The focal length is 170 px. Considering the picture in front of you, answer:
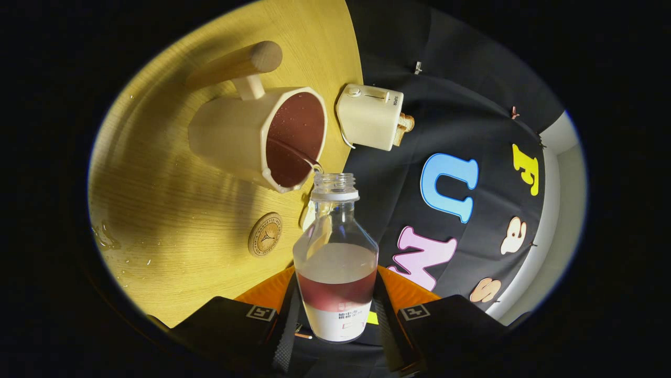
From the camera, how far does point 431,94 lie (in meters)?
0.76

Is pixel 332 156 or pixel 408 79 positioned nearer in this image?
pixel 332 156

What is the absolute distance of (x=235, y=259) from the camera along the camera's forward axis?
19.8 centimetres

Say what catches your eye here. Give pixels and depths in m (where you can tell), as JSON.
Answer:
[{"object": "small cream toaster", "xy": [370, 116], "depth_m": 0.381}, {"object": "wooden table", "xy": [173, 210]}]

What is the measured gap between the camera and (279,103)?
69mm

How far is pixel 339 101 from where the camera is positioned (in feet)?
1.26

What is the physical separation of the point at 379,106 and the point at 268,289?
0.44m

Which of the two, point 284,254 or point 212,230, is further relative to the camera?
point 284,254

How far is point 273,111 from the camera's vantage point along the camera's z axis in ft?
0.22

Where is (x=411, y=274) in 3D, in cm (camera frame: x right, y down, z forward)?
(31.7, 40.5, 65.3)

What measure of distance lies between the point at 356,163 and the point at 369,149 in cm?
9.9

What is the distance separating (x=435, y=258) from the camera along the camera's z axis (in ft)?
2.11

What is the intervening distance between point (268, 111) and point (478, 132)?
1.09 m

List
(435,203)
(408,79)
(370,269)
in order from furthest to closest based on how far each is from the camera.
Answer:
(408,79), (435,203), (370,269)

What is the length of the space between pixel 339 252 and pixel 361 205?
642 millimetres

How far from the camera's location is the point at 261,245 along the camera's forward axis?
25.2cm

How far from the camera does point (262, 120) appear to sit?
0.07 m

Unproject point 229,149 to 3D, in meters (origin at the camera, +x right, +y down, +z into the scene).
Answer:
(-0.063, -0.030, 0.080)
